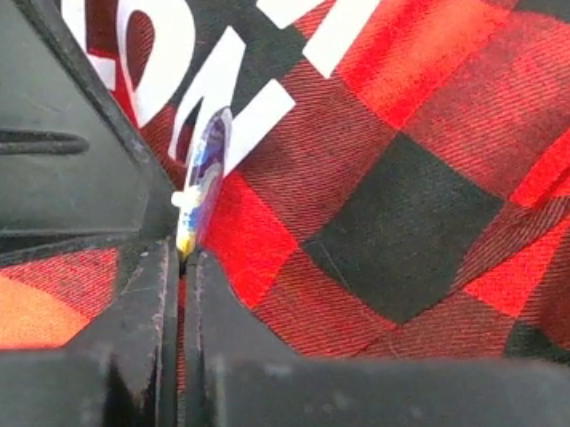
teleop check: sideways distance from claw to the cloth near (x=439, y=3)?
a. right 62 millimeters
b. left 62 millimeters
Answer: a.
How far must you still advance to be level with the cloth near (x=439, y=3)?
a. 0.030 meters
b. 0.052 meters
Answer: b.
